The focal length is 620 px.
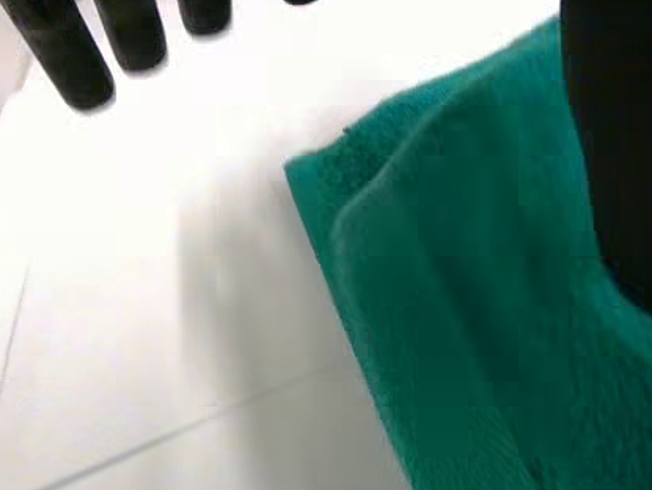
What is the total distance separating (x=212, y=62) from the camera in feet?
1.289

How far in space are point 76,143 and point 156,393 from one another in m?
0.228

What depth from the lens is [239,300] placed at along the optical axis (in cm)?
24.2

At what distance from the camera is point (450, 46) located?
0.305m

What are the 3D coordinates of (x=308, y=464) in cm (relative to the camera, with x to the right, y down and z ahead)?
(-0.5, 6.7, 18.9)

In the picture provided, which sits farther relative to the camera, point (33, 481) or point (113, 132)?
point (113, 132)

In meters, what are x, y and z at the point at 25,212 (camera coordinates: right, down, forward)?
(-0.178, -0.019, 0.361)

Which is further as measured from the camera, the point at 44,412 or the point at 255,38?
the point at 255,38

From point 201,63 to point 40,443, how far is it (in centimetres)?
25.4

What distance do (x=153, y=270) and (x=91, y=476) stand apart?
0.091m

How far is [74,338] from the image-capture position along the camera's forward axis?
10.57 inches

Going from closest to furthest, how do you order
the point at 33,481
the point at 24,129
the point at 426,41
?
the point at 33,481, the point at 426,41, the point at 24,129

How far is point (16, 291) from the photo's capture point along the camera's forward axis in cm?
31.2

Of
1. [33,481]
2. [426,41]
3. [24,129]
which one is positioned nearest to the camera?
[33,481]

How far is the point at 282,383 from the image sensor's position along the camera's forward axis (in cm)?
21.1

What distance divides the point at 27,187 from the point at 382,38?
23.5 centimetres

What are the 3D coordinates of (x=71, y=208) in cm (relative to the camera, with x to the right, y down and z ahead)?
(-14.3, -2.1, 34.3)

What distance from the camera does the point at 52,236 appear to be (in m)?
0.331

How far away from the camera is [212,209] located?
290 mm

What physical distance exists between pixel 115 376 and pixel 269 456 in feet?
0.272

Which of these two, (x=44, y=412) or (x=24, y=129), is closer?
(x=44, y=412)

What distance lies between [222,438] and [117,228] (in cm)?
14.6

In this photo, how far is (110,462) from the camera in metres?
0.219
